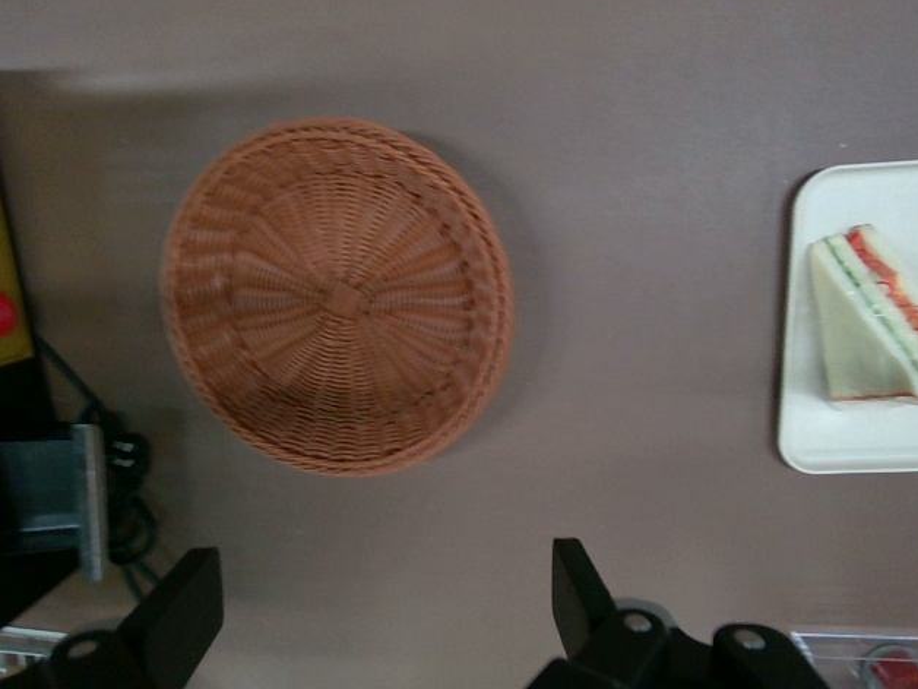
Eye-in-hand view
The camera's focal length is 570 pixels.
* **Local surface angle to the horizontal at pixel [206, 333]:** 60°
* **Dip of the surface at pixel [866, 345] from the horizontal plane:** 77°
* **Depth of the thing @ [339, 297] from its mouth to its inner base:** 0.048m
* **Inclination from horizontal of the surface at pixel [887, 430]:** 1°
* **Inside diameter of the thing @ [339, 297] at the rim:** 0.273m
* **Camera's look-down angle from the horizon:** 76°
